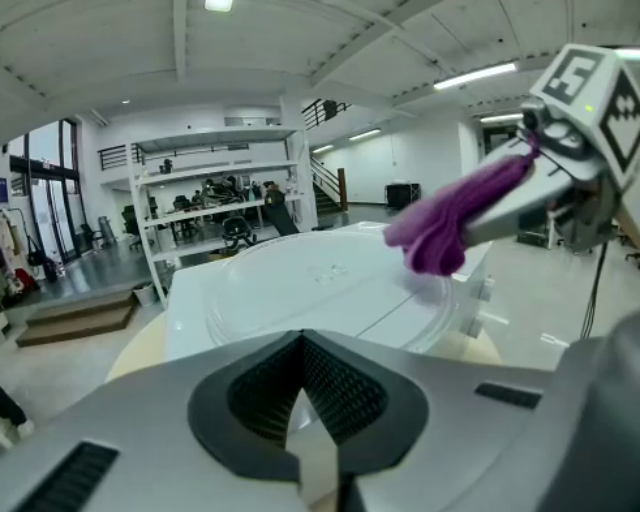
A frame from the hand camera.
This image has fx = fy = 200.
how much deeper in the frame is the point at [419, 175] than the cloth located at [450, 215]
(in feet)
15.3 ft
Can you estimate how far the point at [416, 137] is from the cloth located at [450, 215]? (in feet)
18.9 ft
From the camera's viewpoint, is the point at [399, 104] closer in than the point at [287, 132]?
no
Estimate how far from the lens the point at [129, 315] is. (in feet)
5.3 ft
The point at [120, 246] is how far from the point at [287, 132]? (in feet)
19.1 ft
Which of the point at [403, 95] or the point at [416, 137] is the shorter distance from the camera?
the point at [403, 95]
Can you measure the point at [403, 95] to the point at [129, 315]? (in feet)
19.2 ft
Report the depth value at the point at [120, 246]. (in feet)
13.3 ft
